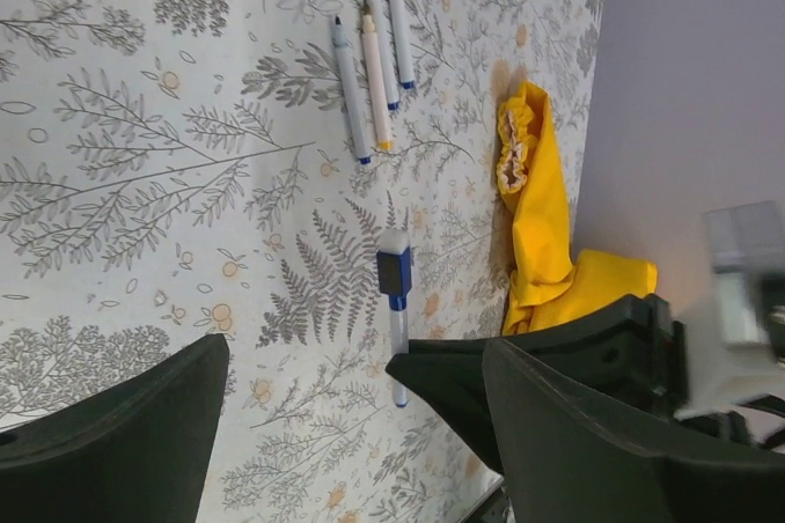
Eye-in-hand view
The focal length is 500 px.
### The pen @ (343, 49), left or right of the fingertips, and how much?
Left: 11 mm

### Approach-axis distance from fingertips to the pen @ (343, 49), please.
214 mm

